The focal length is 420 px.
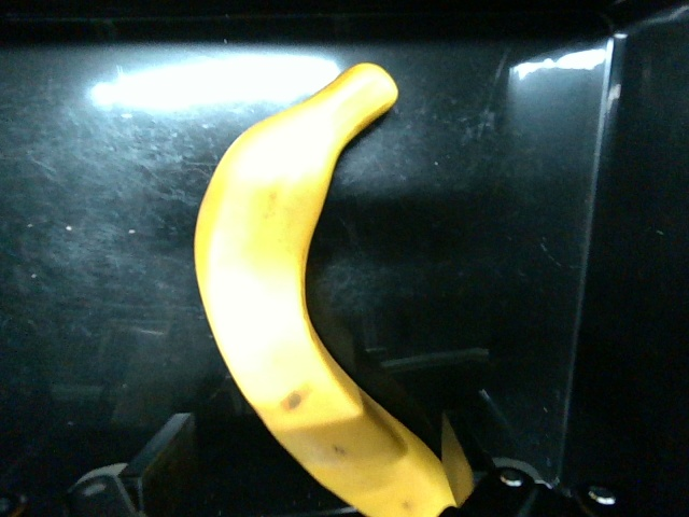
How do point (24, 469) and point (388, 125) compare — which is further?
point (24, 469)

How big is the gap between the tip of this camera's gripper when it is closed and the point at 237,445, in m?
0.054

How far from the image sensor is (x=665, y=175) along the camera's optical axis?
0.151m

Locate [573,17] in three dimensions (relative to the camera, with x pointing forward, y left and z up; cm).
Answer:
(15.3, -8.4, 9.1)

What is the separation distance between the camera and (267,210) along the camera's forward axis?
0.428 feet

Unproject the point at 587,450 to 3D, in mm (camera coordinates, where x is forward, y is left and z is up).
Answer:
(192, -111, -87)

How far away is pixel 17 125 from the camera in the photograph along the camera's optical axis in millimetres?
149

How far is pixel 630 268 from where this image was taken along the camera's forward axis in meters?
0.166

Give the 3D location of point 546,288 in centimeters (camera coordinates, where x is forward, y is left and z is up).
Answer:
(18.3, -8.7, -1.1)

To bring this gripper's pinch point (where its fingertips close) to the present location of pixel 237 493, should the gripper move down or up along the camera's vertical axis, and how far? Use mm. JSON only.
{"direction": "down", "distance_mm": 49}

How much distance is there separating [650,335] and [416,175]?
0.110 meters

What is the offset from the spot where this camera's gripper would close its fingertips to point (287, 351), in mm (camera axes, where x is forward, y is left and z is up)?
(-23, 10, 32)

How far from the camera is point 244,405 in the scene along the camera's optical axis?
18.6 cm

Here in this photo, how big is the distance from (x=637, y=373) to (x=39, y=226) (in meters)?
0.243

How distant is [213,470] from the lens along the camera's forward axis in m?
0.194

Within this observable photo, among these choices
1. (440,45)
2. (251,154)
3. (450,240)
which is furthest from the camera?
(450,240)

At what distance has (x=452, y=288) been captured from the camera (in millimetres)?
178

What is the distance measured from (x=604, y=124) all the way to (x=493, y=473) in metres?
0.139

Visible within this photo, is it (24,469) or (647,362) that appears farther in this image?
(24,469)

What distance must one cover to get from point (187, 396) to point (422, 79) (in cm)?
16.4

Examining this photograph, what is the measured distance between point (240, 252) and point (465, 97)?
10.2 cm

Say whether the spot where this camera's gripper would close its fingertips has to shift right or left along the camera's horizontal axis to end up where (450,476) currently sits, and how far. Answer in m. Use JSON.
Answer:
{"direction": "right", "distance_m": 0.044}

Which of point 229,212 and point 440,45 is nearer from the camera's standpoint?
point 229,212

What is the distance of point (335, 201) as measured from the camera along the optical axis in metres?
0.163

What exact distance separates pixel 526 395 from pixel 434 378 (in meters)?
0.047

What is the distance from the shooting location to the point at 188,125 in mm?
153

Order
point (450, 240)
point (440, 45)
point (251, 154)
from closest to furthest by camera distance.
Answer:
point (251, 154) < point (440, 45) < point (450, 240)
